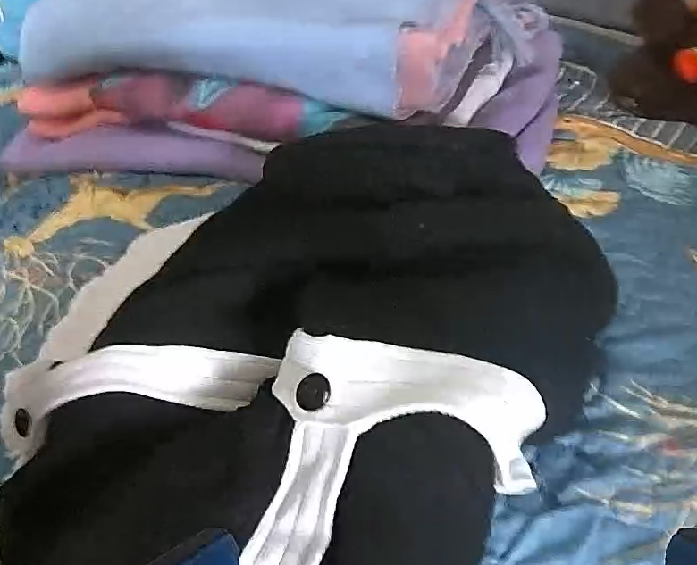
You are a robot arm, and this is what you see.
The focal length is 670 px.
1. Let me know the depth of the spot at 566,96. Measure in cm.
50.0
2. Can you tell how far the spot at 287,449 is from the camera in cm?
20.0
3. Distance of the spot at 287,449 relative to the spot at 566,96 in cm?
41.0
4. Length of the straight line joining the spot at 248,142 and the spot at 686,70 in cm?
31.5
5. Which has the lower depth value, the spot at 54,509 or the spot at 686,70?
spot at 54,509
